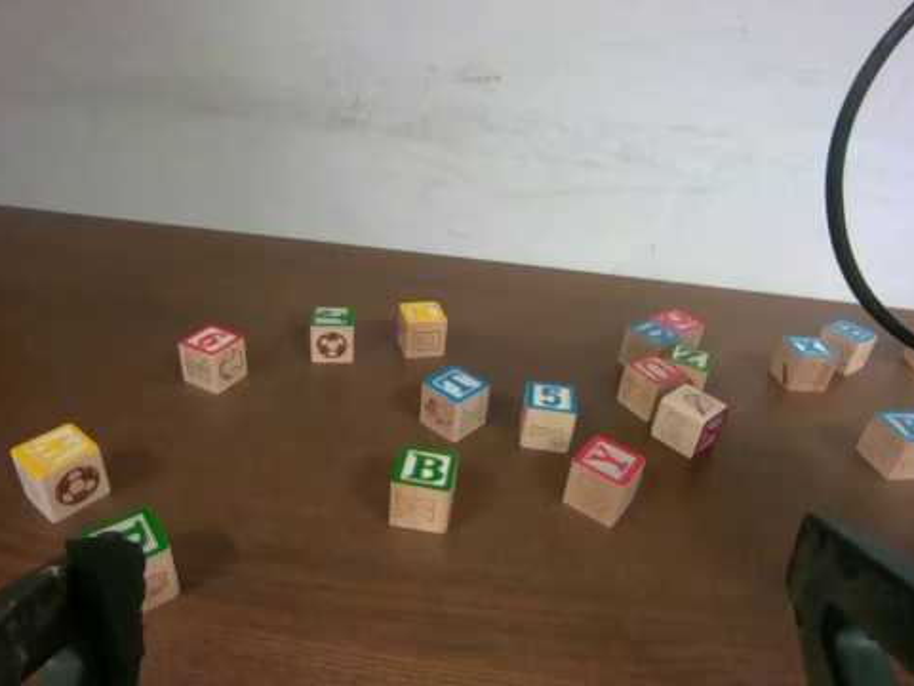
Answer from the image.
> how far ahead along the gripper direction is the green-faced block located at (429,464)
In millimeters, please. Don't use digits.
One hundred eighty-eight millimetres.
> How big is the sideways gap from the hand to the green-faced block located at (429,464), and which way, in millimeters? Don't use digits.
Left: nine millimetres.
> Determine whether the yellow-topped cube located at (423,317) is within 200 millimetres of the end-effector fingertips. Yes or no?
No.
